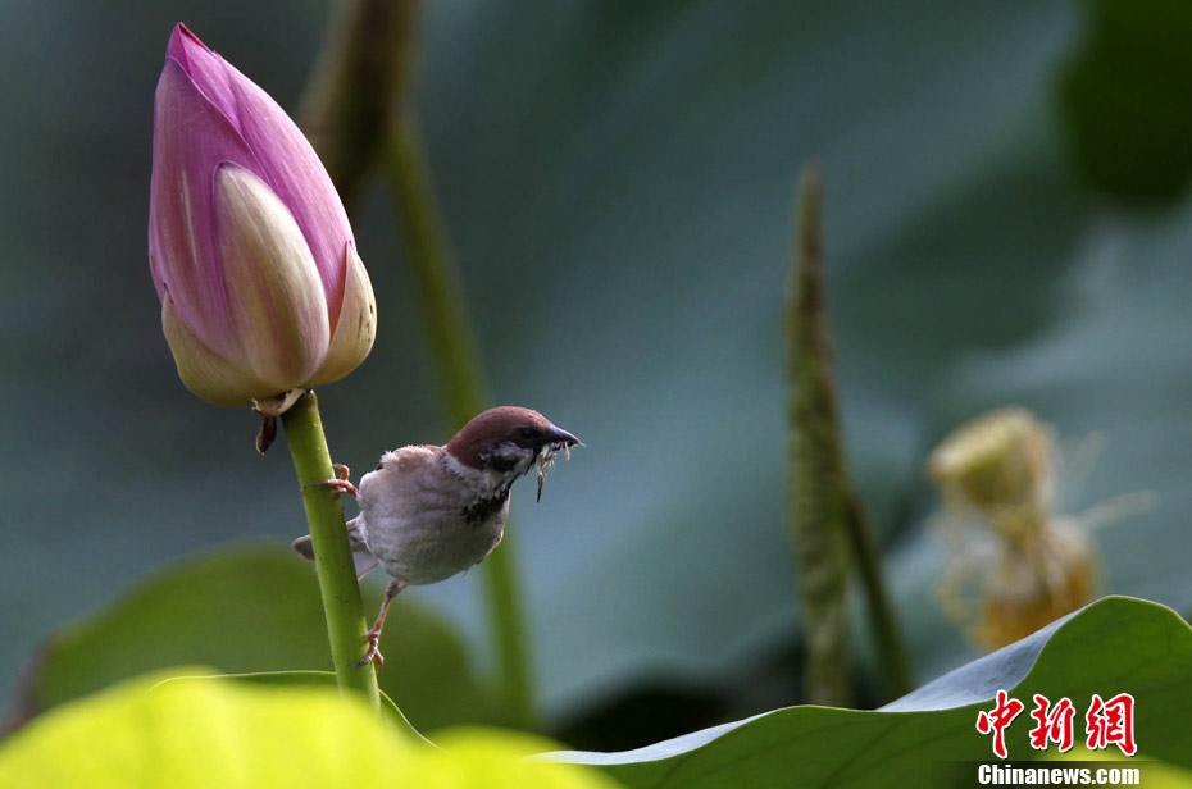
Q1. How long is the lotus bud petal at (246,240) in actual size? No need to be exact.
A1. 95 millimeters.

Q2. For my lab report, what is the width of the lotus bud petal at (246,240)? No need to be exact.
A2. 50 millimeters.

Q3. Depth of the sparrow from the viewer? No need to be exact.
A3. 550 millimeters.

